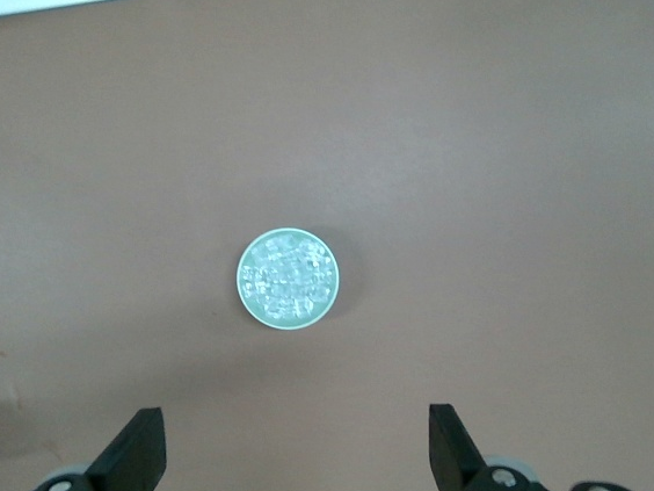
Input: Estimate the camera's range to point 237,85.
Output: about 62.7 cm
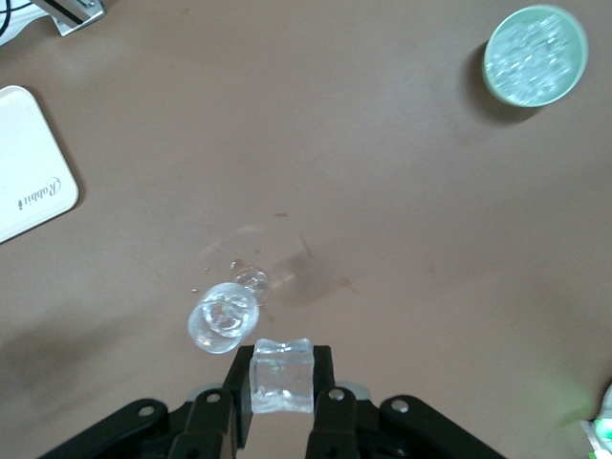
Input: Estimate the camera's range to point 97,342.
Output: about 64.6 cm
